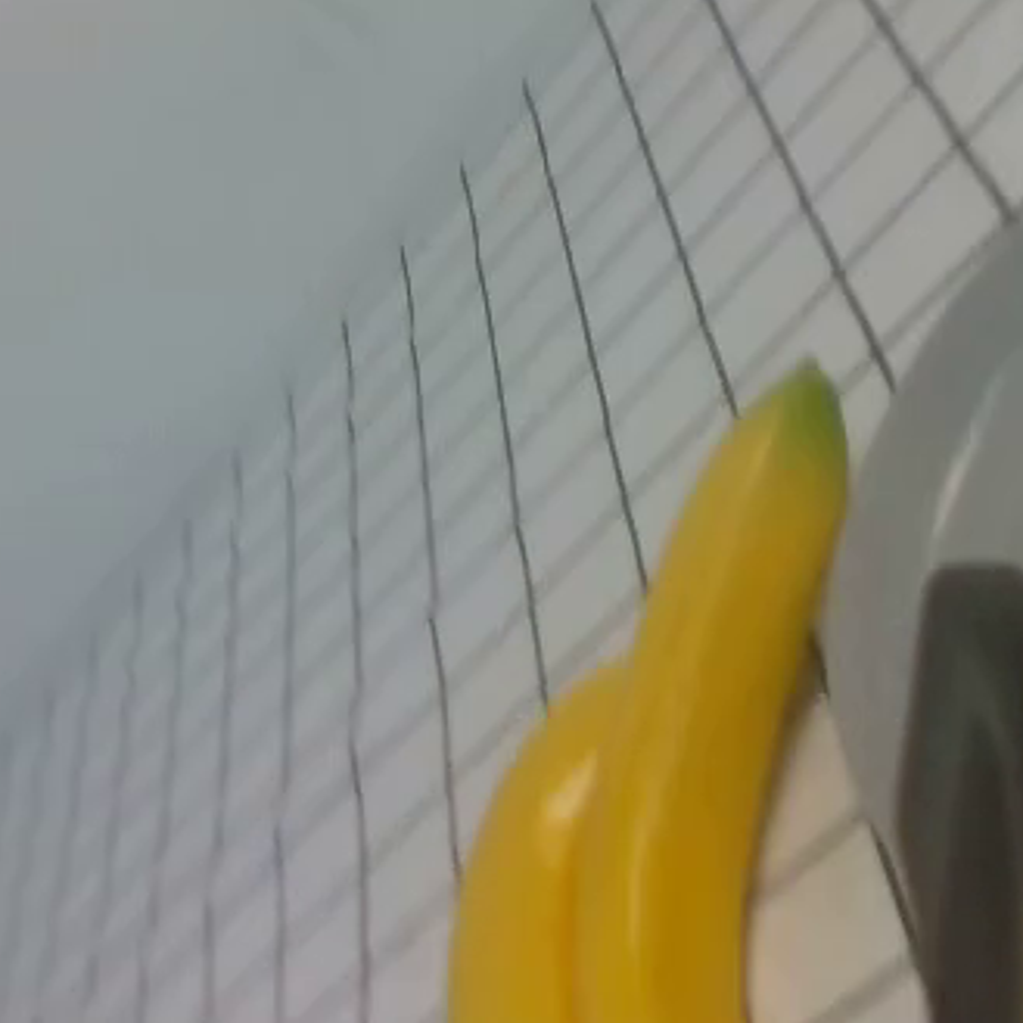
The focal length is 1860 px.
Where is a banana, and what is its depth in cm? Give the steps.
Pixel: (670, 825)
Edges: (615, 701), (778, 729)
Span in pixels = √((778 − 615)² + (729 − 701)²) = 165 px
Real span ≈ 3.5 cm
Distance from the camera = focal length × real span ÷ span in pixels = 1860 × 3.5 ÷ 165 = 39.5 cm
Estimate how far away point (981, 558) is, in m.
0.40
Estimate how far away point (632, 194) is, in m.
0.64
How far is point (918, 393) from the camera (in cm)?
41.9
